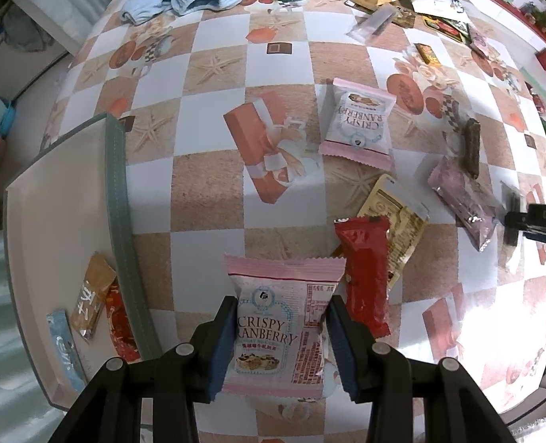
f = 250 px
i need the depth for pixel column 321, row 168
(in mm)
About 192 mm
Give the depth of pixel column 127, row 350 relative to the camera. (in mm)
About 156 mm
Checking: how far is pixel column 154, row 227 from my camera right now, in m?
About 0.194 m
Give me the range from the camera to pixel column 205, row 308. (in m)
About 0.184 m
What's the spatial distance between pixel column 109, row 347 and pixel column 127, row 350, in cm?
About 4.7 cm
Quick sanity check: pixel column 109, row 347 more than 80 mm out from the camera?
Yes
